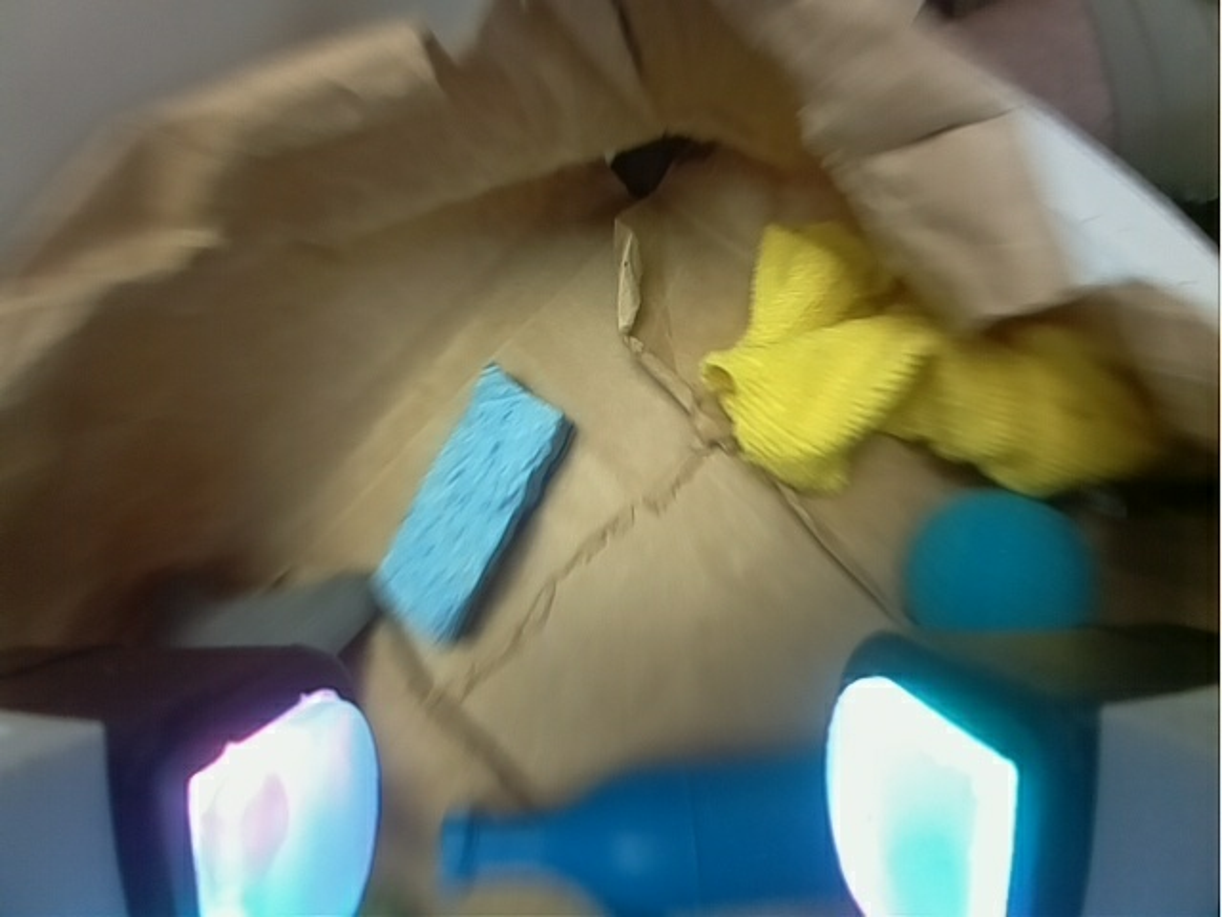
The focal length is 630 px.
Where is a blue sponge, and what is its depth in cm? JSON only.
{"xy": [470, 503], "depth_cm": 16.3}
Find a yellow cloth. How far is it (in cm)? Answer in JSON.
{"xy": [900, 383], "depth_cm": 13.7}
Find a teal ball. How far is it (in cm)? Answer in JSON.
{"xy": [999, 562], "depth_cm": 13.3}
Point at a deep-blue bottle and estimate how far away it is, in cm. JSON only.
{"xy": [650, 843], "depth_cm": 13.2}
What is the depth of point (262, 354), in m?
0.166
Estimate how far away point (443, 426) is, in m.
0.191
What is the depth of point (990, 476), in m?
0.158
